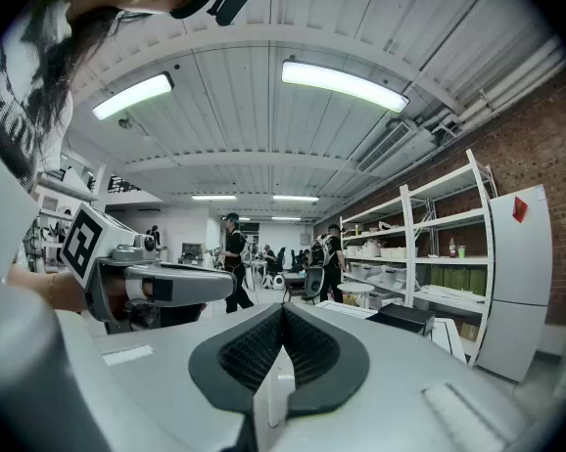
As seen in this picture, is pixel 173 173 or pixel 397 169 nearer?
pixel 397 169

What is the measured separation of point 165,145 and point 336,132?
114.40 inches

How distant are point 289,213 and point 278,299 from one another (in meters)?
3.277

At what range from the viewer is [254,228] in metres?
5.391

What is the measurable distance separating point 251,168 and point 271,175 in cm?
54.8

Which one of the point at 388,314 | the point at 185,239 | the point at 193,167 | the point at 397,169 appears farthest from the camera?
the point at 185,239

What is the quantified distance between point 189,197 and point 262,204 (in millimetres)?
2531

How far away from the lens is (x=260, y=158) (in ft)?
8.277

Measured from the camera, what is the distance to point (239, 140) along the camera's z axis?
221.6 cm

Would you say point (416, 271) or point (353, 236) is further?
point (353, 236)

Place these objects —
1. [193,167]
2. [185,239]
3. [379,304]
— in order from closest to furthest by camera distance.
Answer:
1. [379,304]
2. [193,167]
3. [185,239]

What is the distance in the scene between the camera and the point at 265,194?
14.752 ft

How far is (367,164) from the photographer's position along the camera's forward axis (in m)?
2.335

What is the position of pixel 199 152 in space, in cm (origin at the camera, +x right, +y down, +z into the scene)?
(-157.3, -139.9, 241.2)

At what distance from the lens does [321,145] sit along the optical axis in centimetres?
233.4

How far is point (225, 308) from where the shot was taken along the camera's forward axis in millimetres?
2528

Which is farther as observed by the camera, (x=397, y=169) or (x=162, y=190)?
(x=162, y=190)

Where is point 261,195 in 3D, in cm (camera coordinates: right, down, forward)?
(-65.1, -95.5, 450.3)

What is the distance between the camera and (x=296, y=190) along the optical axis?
4.317 m

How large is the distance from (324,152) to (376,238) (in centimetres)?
190.2

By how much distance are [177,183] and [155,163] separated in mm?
1230

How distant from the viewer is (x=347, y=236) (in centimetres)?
335.1

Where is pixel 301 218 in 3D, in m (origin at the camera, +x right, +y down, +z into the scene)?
(0.681, -0.275, 5.535)
